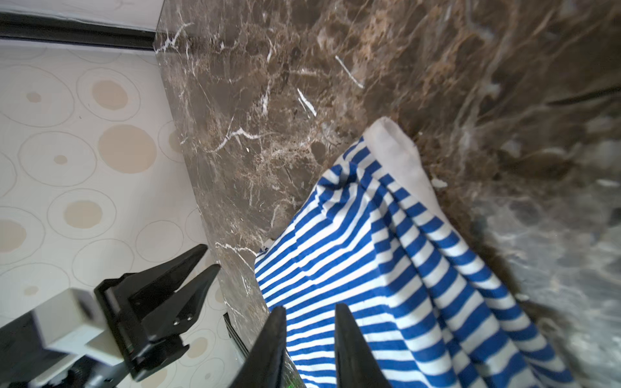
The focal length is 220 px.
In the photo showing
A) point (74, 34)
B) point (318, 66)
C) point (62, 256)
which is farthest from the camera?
point (62, 256)

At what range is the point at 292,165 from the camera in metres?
0.20

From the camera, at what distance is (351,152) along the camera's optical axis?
0.12 meters

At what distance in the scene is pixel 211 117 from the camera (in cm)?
31.7

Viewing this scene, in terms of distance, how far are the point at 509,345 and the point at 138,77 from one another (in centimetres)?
70.7

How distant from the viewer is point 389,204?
4.31 inches

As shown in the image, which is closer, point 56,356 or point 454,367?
point 454,367

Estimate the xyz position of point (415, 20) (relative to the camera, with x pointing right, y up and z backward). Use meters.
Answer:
(0.047, 0.072, -0.098)

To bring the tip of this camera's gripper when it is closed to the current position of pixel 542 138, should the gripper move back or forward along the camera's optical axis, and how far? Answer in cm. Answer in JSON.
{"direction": "back", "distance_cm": 1.7}

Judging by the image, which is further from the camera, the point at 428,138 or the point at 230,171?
the point at 230,171

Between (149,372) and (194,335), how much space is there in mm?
535

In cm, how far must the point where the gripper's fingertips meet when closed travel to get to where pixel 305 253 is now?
7.0

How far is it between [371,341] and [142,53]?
68.4cm

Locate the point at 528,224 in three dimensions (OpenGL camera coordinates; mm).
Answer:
(88, -12, -87)

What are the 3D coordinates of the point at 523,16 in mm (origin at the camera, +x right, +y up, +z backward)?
(73, 56, -74)

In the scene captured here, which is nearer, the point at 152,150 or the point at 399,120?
the point at 399,120

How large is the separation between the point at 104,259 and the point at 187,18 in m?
0.52

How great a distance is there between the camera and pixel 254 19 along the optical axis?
0.602 feet

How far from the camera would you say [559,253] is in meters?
0.08

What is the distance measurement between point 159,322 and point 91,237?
0.43 m

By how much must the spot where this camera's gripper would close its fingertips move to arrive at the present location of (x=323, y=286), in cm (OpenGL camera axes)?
(1.0, -1.3, -6.2)

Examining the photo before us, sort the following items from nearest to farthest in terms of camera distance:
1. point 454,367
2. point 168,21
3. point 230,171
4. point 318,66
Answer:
point 454,367, point 318,66, point 230,171, point 168,21

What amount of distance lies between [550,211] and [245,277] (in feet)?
1.35

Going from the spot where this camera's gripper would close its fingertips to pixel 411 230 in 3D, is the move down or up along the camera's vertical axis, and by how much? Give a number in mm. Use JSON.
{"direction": "up", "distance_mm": 34}

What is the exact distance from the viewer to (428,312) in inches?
3.82

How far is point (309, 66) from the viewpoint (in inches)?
5.97

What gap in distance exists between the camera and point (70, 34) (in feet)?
1.36
